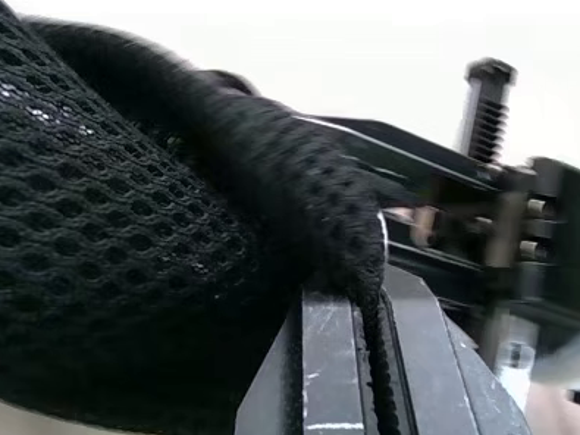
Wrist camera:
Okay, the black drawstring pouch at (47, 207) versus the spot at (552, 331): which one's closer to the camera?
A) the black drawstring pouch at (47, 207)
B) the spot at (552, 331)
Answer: A)
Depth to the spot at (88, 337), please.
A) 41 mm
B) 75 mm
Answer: B)
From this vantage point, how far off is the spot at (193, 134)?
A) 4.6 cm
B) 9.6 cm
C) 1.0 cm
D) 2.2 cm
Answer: B)
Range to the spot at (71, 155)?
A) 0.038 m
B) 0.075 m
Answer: B)
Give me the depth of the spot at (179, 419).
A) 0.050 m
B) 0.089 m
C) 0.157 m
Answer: B)
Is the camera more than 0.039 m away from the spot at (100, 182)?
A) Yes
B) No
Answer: A)
